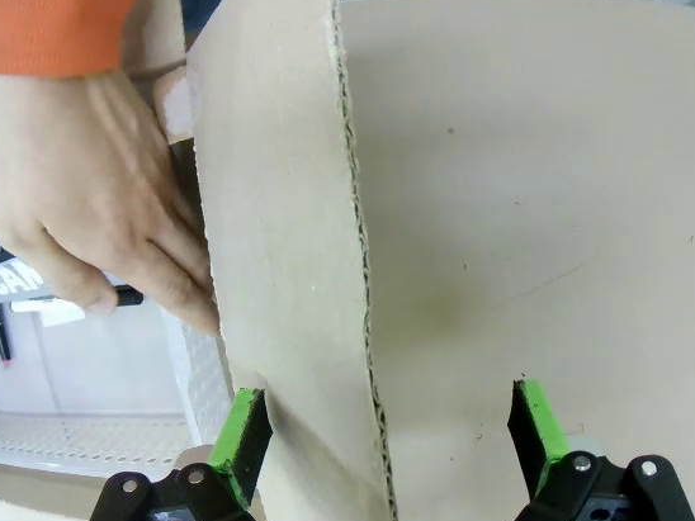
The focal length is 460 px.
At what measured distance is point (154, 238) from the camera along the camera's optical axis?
0.636ft

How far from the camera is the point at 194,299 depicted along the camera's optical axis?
21.2 cm

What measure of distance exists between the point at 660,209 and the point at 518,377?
5.99 inches

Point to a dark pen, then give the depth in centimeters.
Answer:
(0, 330), 31.7 centimeters

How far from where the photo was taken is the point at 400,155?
0.904ft

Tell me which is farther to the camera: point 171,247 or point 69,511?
point 69,511

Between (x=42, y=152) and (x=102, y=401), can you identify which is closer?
(x=42, y=152)

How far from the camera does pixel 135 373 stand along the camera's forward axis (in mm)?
312

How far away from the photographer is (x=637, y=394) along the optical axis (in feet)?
0.92

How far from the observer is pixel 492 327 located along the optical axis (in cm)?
28.4

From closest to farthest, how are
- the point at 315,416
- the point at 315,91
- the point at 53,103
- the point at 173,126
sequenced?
the point at 315,91 < the point at 315,416 < the point at 53,103 < the point at 173,126

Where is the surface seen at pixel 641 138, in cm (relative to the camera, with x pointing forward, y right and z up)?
(25.7, 19.5, 8.3)

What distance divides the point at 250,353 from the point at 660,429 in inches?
12.48

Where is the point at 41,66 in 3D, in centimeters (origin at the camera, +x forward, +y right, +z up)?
(13.2, -11.3, 7.0)

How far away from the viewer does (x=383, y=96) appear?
0.891ft

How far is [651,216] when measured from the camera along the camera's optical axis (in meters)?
0.26

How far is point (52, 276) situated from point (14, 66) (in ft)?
0.31

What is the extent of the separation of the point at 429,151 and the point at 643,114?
153mm
